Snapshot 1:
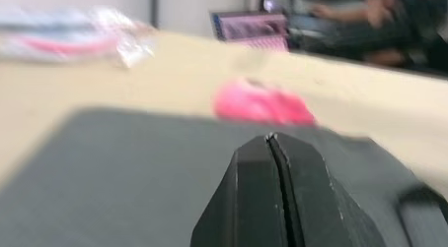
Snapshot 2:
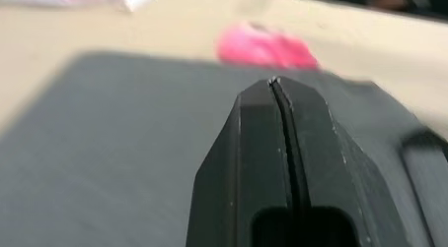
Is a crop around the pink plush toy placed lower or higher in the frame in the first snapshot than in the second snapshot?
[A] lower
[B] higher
A

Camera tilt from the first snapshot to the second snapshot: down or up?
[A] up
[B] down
B

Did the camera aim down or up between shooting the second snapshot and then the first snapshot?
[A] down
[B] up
B

